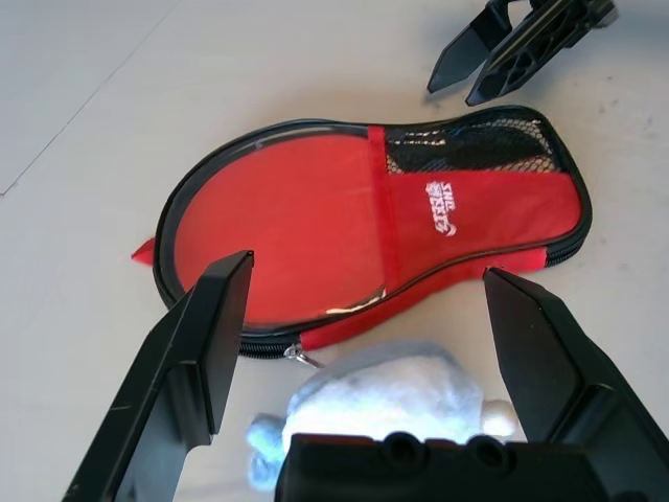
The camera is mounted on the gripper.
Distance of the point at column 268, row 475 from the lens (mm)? 205 mm
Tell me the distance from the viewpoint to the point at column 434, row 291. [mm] 247 mm
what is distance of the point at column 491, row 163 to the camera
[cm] 27.5 cm
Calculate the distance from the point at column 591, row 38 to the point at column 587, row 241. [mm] 201 mm
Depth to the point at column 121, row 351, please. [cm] 25.7 cm
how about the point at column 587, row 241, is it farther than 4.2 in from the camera Yes
